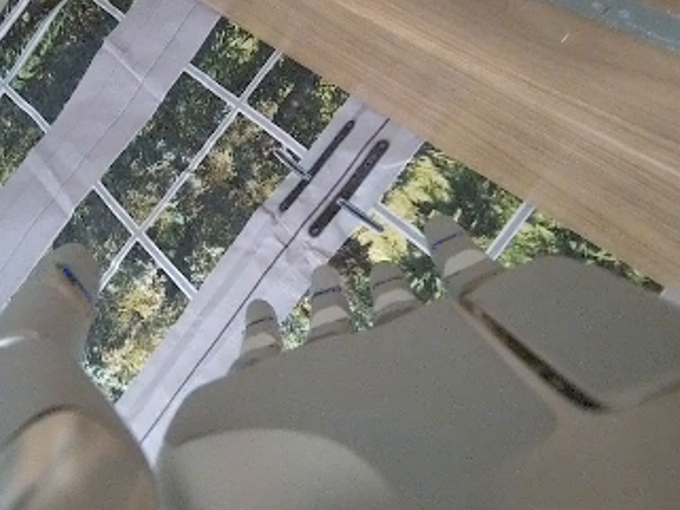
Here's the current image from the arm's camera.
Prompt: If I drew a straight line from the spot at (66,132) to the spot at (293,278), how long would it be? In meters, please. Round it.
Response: 0.43

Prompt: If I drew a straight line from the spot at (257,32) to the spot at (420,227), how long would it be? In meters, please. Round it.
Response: 0.31

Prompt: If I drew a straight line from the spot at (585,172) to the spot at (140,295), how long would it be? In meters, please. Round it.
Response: 0.46

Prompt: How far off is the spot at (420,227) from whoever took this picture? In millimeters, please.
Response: 496

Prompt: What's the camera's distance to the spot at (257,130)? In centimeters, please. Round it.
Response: 56

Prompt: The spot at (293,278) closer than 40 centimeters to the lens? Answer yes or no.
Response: no

